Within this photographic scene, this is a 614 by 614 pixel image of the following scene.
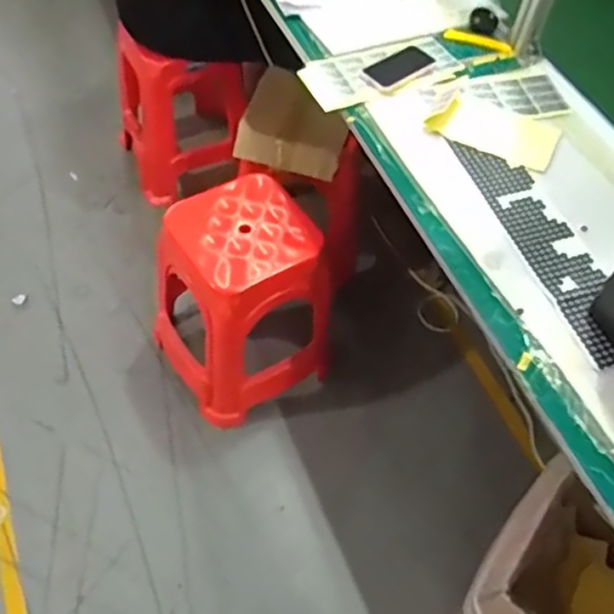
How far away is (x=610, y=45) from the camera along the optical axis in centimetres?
161.0

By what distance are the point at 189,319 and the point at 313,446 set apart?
1.607 ft

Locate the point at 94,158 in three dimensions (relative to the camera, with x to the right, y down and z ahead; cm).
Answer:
(-68.0, -47.6, 208.5)

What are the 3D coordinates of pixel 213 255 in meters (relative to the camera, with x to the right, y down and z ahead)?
(-0.191, -0.105, 1.324)

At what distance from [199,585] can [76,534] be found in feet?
0.943

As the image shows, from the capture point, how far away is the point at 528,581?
127.1 centimetres

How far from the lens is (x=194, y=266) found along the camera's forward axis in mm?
1313

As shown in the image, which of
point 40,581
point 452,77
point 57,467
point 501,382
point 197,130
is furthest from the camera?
point 197,130

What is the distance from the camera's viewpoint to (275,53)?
1634 mm

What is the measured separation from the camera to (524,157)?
3.615 ft

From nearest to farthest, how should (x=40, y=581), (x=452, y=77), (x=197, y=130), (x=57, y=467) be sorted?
(x=452, y=77)
(x=40, y=581)
(x=57, y=467)
(x=197, y=130)

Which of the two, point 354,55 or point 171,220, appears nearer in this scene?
point 354,55

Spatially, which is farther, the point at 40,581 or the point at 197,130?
the point at 197,130

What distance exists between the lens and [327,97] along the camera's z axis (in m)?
1.168

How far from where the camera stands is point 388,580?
1467 mm

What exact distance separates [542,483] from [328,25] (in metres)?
0.974

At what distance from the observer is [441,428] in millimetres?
1617

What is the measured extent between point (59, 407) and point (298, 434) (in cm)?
58.9

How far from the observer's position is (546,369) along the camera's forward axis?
88.0 cm

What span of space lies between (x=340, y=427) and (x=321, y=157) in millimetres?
648

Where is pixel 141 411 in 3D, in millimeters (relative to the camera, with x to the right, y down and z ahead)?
(-407, 256, 1600)

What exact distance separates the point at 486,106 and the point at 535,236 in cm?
28.8

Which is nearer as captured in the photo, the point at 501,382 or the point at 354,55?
the point at 354,55
